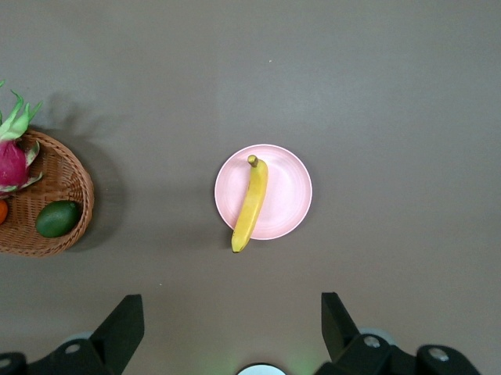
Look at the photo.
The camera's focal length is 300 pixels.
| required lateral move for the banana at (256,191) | right |
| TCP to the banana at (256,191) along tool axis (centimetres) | 43 |
